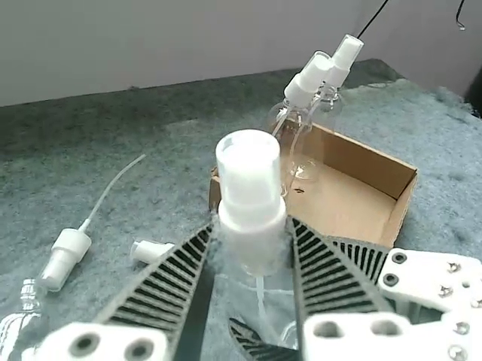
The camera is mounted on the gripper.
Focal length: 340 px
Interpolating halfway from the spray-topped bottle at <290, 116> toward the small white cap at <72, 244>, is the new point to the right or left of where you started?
Left
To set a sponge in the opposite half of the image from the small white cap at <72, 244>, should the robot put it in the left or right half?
Right
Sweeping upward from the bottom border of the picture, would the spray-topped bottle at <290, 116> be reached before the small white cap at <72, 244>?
No
